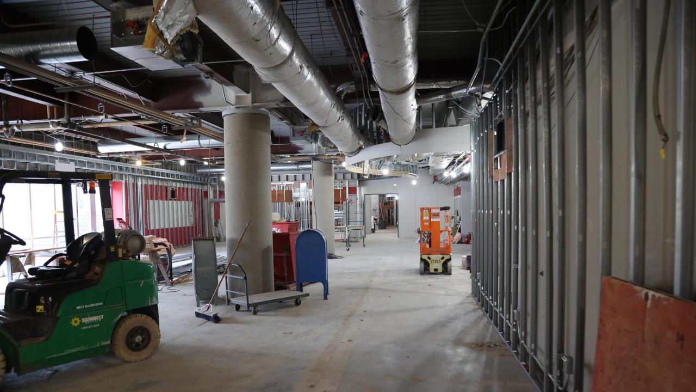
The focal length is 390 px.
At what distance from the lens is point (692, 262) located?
196 cm

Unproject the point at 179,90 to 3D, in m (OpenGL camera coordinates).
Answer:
(-3.27, 2.04, -7.48)

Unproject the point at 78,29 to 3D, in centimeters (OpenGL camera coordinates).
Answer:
(-331, 204, -475)

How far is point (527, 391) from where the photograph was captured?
369 centimetres

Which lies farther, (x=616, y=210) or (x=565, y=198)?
(x=565, y=198)

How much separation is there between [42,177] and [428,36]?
17.4ft

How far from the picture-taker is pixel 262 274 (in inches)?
293

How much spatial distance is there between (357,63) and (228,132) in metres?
3.31

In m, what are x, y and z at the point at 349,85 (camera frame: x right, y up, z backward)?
(0.02, 1.83, -6.38)

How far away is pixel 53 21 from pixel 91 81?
1.31 metres

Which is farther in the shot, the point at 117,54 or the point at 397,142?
the point at 397,142

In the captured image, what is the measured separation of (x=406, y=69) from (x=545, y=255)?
7.52ft

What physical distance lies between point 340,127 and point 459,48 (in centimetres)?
232

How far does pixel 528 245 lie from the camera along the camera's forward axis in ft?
13.8

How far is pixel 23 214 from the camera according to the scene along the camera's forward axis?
12070 millimetres

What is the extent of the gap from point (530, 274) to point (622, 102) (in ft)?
6.53

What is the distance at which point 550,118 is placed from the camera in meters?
3.47

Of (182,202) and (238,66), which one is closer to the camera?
(238,66)

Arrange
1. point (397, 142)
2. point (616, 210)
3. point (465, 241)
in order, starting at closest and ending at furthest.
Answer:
1. point (616, 210)
2. point (397, 142)
3. point (465, 241)

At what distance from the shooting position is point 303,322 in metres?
6.11

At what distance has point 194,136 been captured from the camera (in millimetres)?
11258

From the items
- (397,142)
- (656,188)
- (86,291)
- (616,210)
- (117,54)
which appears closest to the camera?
(656,188)

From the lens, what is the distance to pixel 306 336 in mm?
5418
